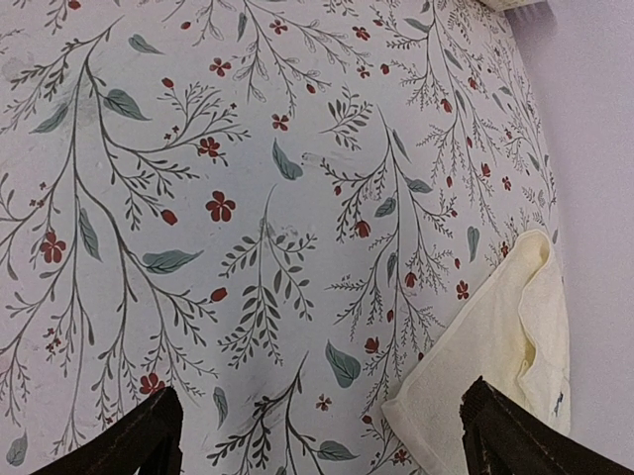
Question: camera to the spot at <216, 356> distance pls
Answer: around 6.6 in

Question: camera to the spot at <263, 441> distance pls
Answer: around 6.7 in

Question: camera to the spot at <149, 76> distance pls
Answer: around 6.7 in

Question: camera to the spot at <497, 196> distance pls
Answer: around 12.0 in

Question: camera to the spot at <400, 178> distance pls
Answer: around 9.6 in

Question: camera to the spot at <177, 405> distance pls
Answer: around 3.6 in

